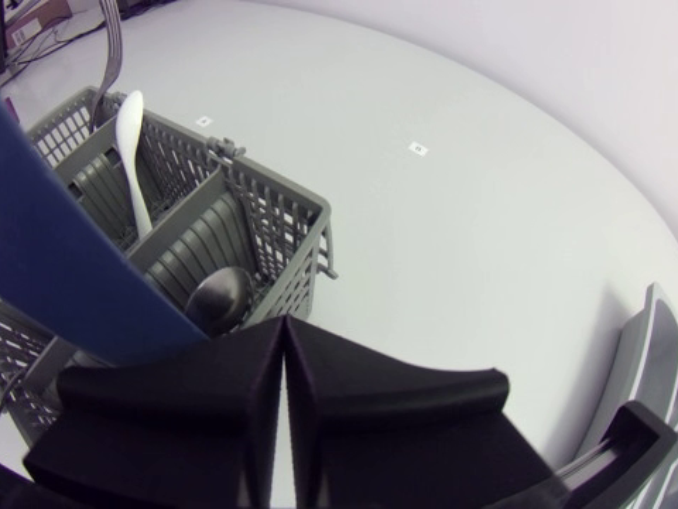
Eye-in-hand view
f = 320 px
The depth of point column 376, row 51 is 43 cm.
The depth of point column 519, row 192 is 30 cm.
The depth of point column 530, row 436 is 18 cm.
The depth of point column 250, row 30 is 45 cm.
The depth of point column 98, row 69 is 39 cm.
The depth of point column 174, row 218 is 12 cm.
